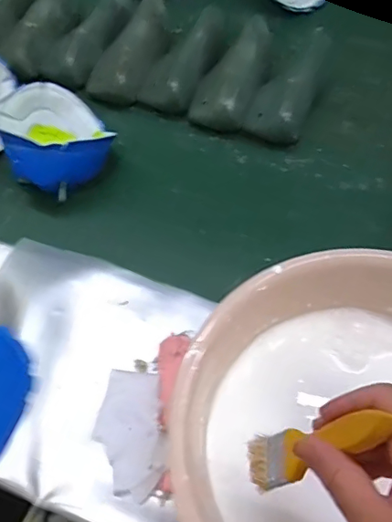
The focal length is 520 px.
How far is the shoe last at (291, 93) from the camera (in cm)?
74.9
